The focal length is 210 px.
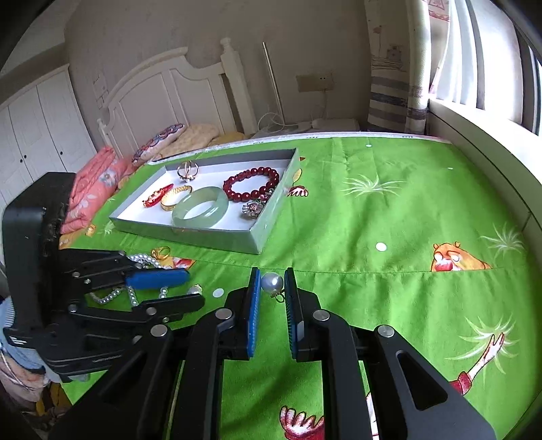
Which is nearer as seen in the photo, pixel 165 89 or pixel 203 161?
pixel 203 161

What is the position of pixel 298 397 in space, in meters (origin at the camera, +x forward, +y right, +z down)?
(0.094, 0.016, 0.106)

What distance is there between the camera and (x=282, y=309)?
0.146 meters

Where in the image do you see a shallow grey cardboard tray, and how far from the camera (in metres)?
[203, 237], 0.201 metres

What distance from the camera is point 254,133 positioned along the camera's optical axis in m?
1.056

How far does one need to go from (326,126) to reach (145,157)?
91.3cm

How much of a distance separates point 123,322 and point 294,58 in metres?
1.107

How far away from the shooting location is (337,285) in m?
0.150

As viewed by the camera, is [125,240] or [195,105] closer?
[125,240]

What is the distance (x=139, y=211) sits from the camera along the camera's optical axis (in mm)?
325

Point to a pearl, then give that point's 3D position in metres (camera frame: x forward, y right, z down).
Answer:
[272, 283], at (0.116, 0.000, 0.034)

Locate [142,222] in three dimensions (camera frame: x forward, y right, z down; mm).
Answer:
(235, -169, -1)

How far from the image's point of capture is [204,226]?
9.09 inches

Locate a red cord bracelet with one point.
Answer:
(157, 197)

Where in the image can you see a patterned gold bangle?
(176, 200)

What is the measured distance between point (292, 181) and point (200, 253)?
0.144 metres

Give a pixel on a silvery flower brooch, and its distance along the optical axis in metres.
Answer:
(254, 206), 0.227 metres

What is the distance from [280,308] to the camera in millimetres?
147

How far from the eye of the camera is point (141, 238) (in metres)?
0.264

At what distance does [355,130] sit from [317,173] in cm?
64.6

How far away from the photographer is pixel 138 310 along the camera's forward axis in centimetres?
11.3

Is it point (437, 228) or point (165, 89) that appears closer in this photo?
point (437, 228)
